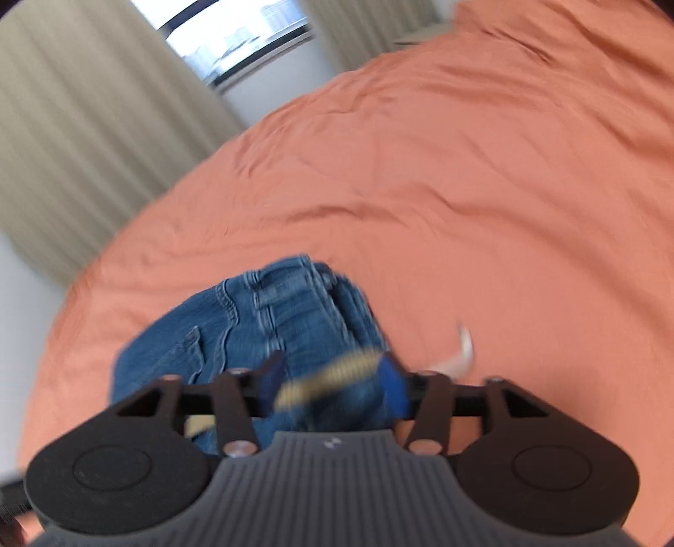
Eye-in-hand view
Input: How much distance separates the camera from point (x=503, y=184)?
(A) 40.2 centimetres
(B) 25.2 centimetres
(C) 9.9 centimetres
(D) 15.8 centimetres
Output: B
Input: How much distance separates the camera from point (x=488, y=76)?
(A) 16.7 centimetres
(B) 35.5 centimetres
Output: B
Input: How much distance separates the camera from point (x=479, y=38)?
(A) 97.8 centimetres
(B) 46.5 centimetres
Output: B
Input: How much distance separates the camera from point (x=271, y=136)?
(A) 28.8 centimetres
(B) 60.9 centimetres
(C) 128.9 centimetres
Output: B
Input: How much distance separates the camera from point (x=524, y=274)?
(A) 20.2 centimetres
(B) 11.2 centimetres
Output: A
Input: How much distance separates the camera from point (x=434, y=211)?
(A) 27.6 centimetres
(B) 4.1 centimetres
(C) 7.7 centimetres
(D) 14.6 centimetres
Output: A
